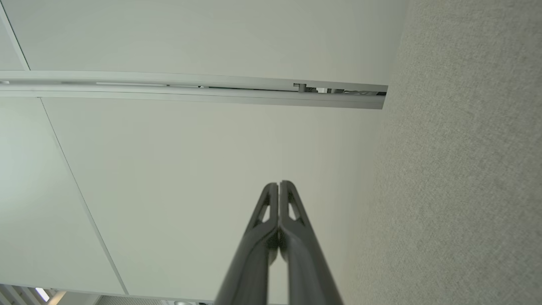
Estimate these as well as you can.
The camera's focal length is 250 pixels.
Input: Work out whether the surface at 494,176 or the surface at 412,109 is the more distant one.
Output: The surface at 412,109 is further.
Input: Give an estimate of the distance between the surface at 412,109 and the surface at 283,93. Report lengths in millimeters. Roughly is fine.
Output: It comes to 367 mm.
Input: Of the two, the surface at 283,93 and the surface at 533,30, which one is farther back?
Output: The surface at 283,93, it's more distant.
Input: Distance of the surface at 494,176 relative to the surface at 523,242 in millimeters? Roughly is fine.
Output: Best guess: 43 mm.
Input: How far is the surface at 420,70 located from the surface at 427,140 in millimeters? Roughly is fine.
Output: 84 mm or so.
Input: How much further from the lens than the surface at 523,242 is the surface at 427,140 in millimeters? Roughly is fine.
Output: 105 mm.
